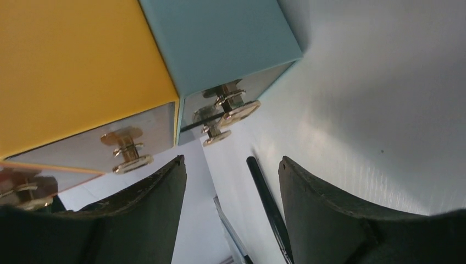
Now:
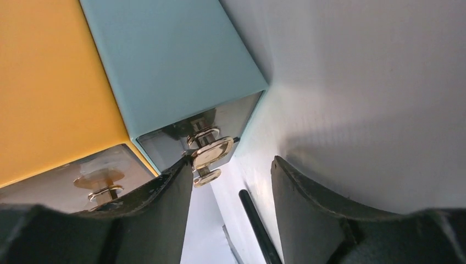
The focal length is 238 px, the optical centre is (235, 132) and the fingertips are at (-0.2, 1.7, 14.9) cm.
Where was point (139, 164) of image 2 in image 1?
[169, 123]
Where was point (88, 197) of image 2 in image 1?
[113, 153]
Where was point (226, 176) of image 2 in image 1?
[231, 137]
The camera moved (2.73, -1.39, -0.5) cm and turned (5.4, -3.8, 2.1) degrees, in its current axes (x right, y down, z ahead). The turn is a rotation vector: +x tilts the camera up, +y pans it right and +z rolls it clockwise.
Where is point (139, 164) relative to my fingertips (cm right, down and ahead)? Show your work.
In image 1: (169, 123)
Lens distortion: small
Corrected for the turn = (169, 123) rotated by (-5.4, 3.8, -2.1) degrees = (186, 148)
Shift in x = 186 - 139 = 47 px
Pixels from centre = 186 - 235 = -49 px
Depth = (focal length * move right - pixels from centre * move ahead) / shift = (238 * 2.73 - (-49) * (-0.5)) / 47 = (649.74 - 24.5) / 47 = 625.24 / 47 = 13.3 cm
Right of the camera = (x - centre x) * depth / focal length = (139 - 235) * 13.3 / 238 = -5.4 cm
Down from the camera = (y - centre y) * depth / focal length = (164 - 132) * 13.3 / 238 = 1.8 cm
Offset = (right, down, depth) - fingertips = (-5.4, 1.8, 13.3) - (-0.2, 1.7, 14.9) = (-5.2, 0.1, -1.6) cm
Between the fingers? no
